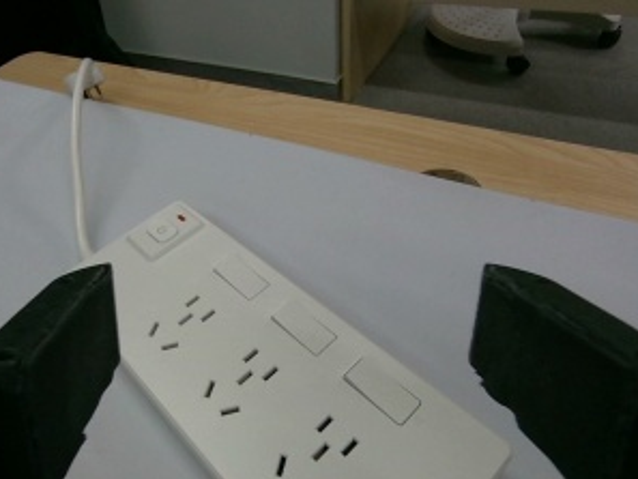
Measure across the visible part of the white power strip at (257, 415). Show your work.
Actual span ≈ 8.5 cm
Endpoints: (214, 473), (334, 313)
Span in the image = √((334 - 214)² + (473 - 313)²) = 200 px
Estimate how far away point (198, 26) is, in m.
1.531
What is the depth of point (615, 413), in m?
0.067
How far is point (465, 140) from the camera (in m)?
0.361
